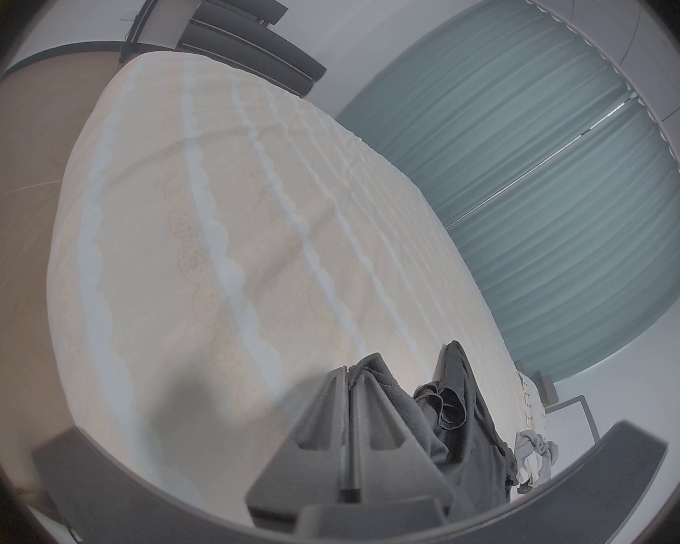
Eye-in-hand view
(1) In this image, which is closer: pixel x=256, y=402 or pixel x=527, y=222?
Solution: pixel x=256, y=402
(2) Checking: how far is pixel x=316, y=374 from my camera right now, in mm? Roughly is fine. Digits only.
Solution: 121
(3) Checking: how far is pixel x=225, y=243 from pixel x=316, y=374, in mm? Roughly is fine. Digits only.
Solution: 104
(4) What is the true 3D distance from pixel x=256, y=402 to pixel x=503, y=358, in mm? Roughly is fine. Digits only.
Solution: 1096
